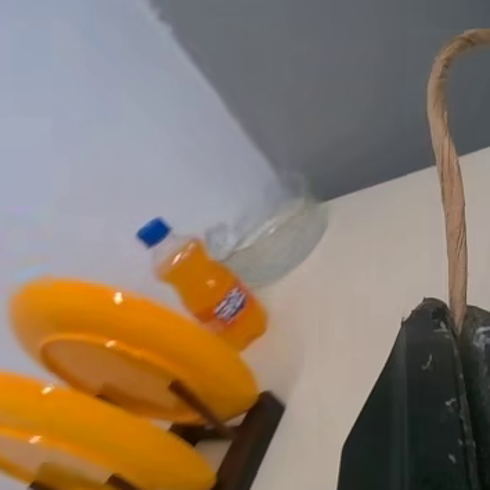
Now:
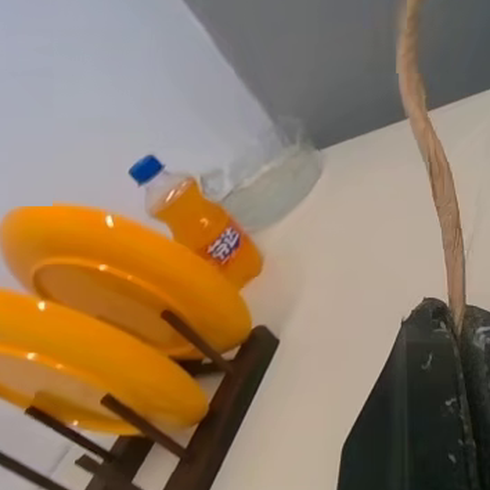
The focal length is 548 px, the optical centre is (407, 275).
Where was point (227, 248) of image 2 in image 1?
[233, 308]
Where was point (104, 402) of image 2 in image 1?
[109, 481]
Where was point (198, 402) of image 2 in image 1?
[202, 474]
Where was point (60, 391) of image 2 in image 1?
[63, 467]
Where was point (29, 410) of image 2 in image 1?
[33, 485]
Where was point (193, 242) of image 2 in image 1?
[199, 304]
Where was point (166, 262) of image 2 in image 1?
[173, 336]
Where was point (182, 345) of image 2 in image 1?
[187, 413]
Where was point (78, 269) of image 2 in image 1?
[84, 343]
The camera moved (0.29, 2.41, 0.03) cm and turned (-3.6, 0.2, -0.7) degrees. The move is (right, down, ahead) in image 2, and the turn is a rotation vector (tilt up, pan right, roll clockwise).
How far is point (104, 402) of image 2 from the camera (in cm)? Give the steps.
Match in image 1: (109, 481)
Lens distortion: too large to triangulate
Depth by eye: about 33.3 cm
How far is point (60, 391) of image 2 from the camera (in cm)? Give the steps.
Match in image 1: (63, 467)
Lens distortion: too large to triangulate
Depth by eye: about 35.3 cm
